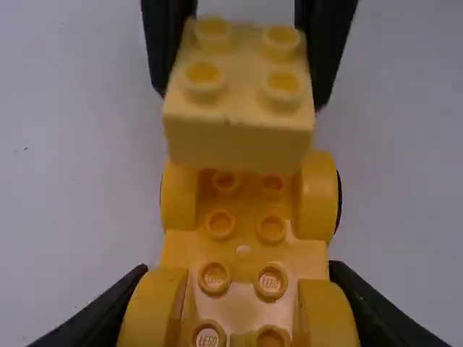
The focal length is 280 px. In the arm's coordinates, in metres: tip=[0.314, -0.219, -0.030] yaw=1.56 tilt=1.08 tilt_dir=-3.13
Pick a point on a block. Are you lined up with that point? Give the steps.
Block: pixel (239, 112)
Where the gripper would land if lowered straight down: (239, 278)
Error right in the picture ≈ 0.004 m
Error up in the picture ≈ 0.016 m
Picture right, in the arm's axes = (cos(yaw), sin(yaw)) = (cos(1.56), sin(1.56)) = (0.011, 1.000)
Picture up, in the arm's axes = (-sin(yaw), cos(yaw)) = (-1.000, 0.011)
Move = error right × picture right + error up × picture up = 0.004 × (0.011, 1.000) + 0.016 × (-1.000, 0.011) = (-0.016, 0.004) m
New position = tip + move = (0.314, -0.219) + (-0.016, 0.004) = (0.298, -0.215) m
Length of the move = √((-0.016)² + 0.004²) = 0.016 m
Lined up (within 0.02 m)? 0.016 < 0.02, so yes
